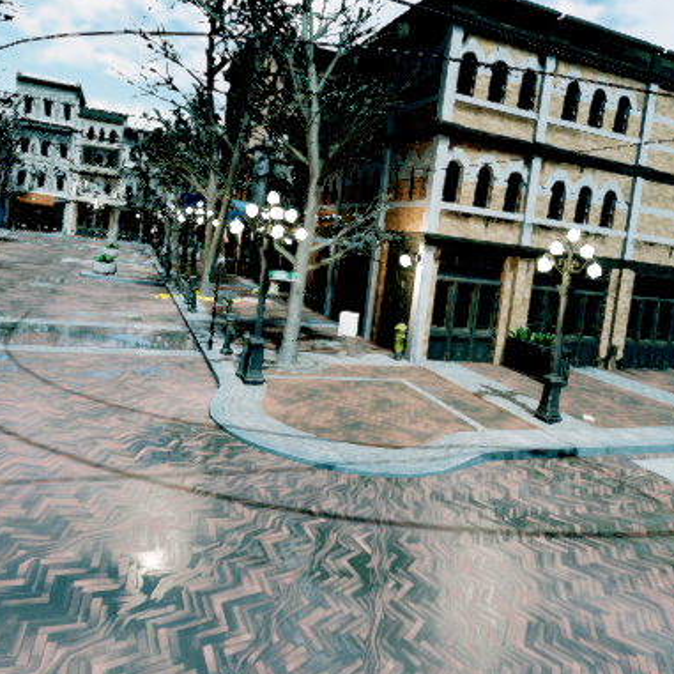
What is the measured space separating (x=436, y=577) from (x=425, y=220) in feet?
33.3

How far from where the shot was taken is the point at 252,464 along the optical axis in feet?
26.1

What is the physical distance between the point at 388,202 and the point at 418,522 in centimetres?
1158

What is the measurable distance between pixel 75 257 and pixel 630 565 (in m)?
34.3

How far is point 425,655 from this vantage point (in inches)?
187

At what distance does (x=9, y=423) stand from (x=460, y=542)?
631 cm

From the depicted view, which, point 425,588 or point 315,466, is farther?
point 315,466

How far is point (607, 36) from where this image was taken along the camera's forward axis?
14867 mm

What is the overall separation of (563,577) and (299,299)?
8.31 meters

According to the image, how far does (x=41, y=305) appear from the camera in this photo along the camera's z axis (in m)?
17.5

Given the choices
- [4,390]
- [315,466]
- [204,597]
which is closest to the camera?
[204,597]

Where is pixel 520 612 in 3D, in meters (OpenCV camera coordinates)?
(1.67, 2.45, 5.38)

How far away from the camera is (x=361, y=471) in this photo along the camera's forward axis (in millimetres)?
7983

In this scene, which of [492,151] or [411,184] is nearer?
[492,151]

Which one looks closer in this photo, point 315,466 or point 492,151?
point 315,466

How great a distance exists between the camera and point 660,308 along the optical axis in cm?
1824

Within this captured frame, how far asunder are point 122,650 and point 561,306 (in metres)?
8.91

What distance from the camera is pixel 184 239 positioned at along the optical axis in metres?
31.7

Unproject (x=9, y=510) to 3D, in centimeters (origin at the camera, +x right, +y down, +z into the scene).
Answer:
(-332, 172, 617)

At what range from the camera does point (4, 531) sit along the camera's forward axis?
580 centimetres

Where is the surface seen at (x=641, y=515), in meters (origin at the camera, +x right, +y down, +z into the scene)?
(4.03, 2.31, 7.66)

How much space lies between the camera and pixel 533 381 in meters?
14.5

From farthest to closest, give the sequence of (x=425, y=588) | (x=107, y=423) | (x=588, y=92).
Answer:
1. (x=588, y=92)
2. (x=107, y=423)
3. (x=425, y=588)
